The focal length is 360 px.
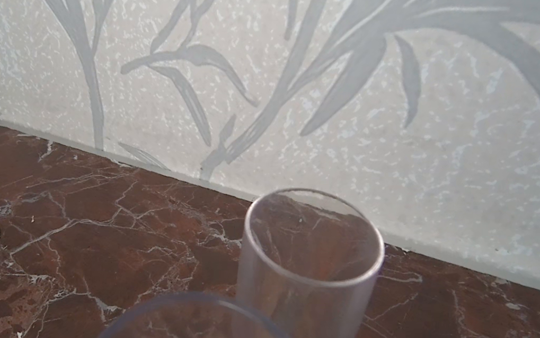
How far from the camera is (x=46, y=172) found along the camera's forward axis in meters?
0.48

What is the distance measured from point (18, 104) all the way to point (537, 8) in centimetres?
73.7

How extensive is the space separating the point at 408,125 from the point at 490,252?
0.594 feet

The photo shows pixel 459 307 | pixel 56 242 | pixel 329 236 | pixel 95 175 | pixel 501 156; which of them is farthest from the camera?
pixel 95 175

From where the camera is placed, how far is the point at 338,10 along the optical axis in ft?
1.35

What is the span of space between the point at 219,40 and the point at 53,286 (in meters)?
0.34

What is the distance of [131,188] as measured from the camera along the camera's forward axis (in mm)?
485

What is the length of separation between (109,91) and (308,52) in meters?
0.31

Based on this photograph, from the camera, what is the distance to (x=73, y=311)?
1.057 feet

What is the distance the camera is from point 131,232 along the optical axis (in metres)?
0.42

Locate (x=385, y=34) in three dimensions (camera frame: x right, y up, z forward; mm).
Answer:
(115, 133, 415)

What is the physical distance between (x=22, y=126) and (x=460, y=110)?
67.0 centimetres

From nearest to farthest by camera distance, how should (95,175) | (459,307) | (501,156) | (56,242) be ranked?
(56,242) < (459,307) < (501,156) < (95,175)

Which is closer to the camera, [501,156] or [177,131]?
[501,156]

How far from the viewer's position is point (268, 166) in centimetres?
52.2

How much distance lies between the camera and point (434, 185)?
1.576 feet

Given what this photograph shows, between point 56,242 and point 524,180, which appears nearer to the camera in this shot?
point 56,242

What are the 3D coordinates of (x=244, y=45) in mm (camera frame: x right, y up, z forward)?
(-36, 144, 452)

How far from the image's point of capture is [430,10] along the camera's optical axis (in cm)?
39.8

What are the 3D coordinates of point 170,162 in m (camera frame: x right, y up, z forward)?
(-0.165, 0.009, 0.563)

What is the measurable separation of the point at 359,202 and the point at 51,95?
1.720 ft

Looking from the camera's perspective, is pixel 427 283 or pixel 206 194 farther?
pixel 206 194

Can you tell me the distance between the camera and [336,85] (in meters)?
0.45
